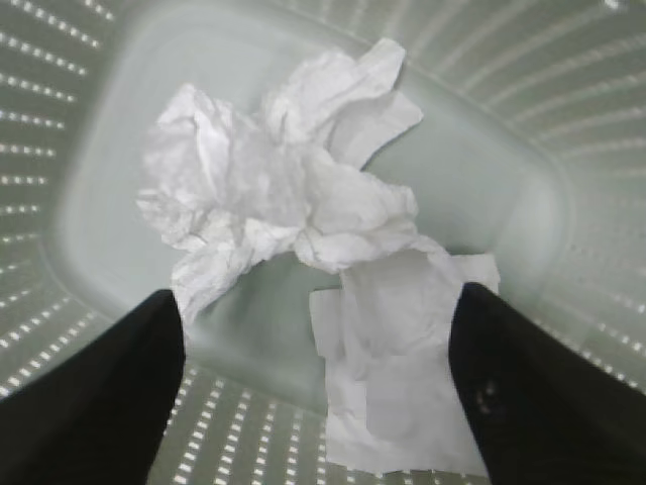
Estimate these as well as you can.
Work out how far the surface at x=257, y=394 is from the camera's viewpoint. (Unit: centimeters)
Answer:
The camera is 19.8 centimetres from the surface at x=257, y=394.
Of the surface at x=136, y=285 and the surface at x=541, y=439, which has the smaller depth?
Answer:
I'd say the surface at x=541, y=439.
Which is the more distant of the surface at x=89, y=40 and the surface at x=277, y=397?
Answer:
The surface at x=277, y=397, by depth.
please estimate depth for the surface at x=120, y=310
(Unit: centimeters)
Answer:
About 19.2 centimetres.
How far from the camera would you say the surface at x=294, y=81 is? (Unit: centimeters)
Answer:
It's roughly 17.3 centimetres from the lens.
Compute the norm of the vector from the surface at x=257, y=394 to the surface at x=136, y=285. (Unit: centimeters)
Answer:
Approximately 6.4 centimetres.
